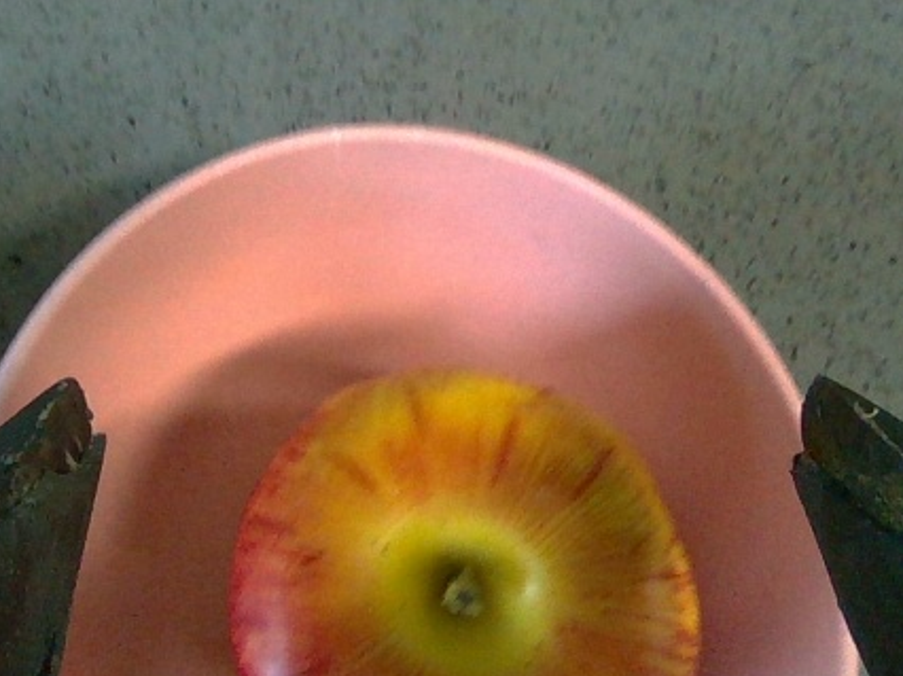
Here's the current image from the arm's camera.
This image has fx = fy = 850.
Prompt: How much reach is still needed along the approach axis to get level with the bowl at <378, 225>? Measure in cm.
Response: 6.2 cm

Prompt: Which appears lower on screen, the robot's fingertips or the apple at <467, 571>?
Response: the apple at <467, 571>

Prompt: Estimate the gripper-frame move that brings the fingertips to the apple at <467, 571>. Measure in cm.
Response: 0.6 cm right, 2.8 cm down and 0.4 cm back

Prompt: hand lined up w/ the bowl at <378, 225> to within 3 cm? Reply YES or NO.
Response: YES

